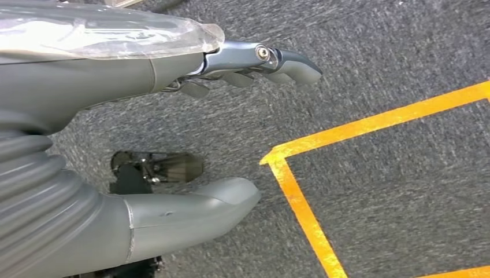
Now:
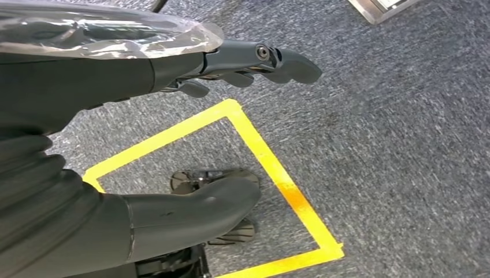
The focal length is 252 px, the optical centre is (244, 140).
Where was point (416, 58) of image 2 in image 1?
[394, 81]
